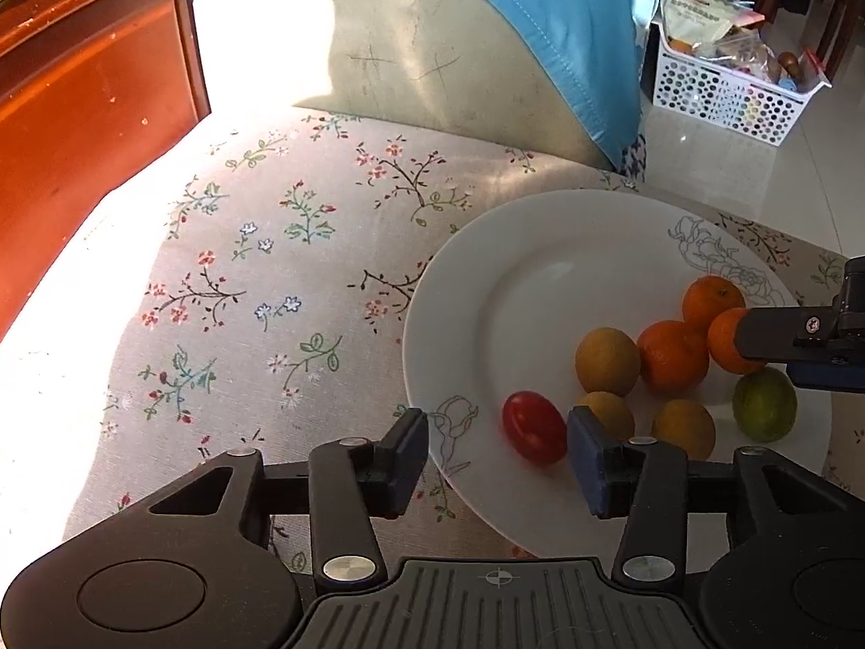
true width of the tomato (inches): 0.8
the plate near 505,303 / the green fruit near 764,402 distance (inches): 4.9
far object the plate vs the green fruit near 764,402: plate
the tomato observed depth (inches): 7.3
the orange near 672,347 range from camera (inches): 8.0
